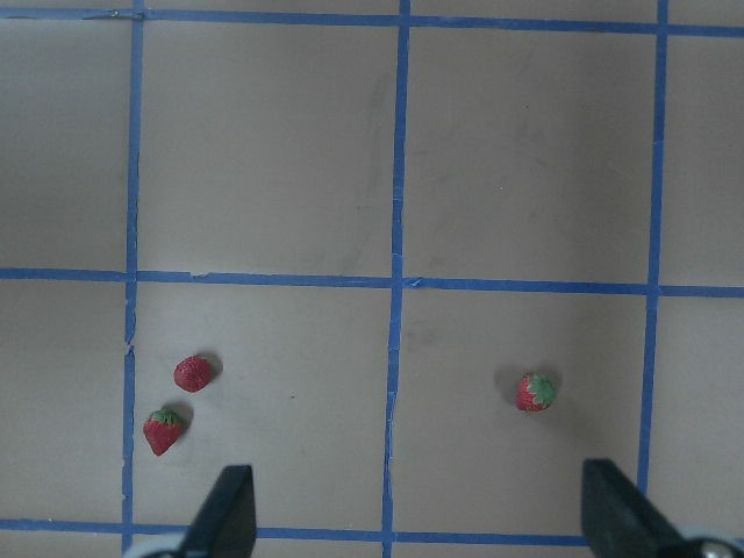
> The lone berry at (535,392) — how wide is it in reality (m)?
0.04 m
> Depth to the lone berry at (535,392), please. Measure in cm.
48 cm
